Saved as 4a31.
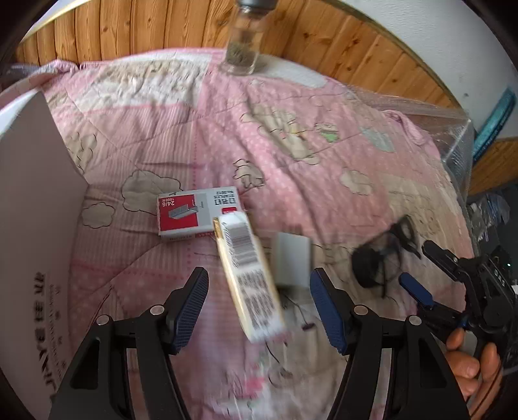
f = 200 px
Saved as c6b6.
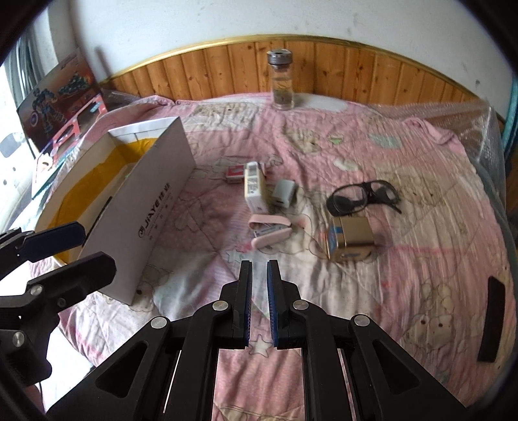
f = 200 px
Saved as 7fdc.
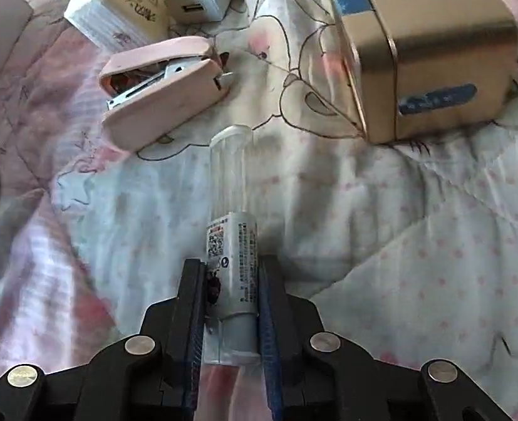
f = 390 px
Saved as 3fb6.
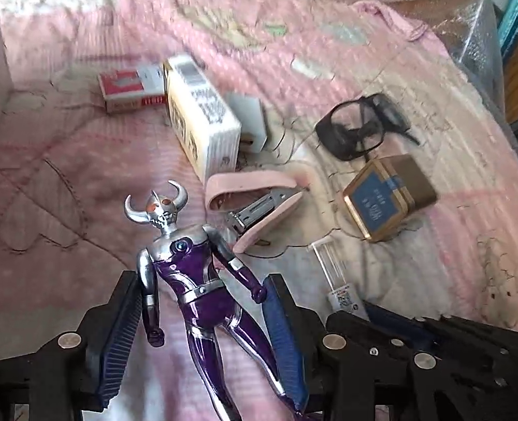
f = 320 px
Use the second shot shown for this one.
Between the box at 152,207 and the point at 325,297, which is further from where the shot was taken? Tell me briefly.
The box at 152,207 is more distant.
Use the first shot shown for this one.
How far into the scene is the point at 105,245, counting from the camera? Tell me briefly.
It's about 130 mm away.
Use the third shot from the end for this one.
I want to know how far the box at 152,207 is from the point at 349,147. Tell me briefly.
Close to 413 mm.
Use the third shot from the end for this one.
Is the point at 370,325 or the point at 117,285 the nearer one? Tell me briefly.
The point at 370,325 is the nearer one.
